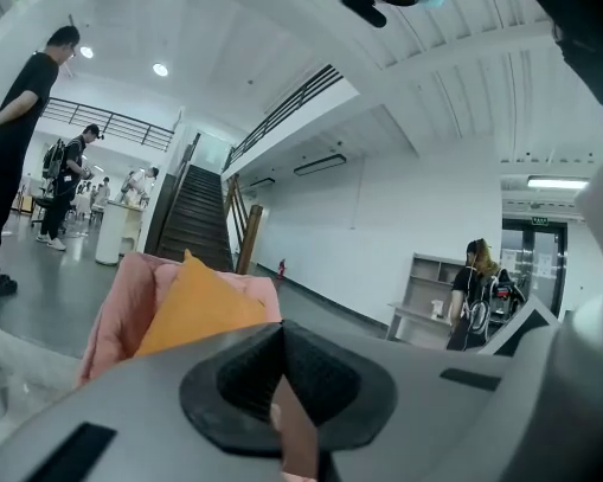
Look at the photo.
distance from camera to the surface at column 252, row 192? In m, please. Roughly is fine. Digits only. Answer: 5.36
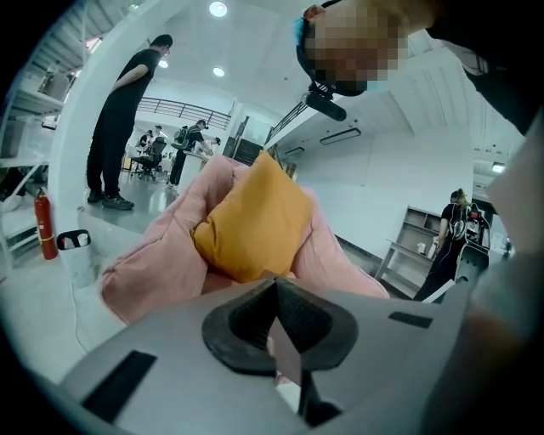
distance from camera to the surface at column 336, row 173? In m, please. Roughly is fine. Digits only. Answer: 3.03
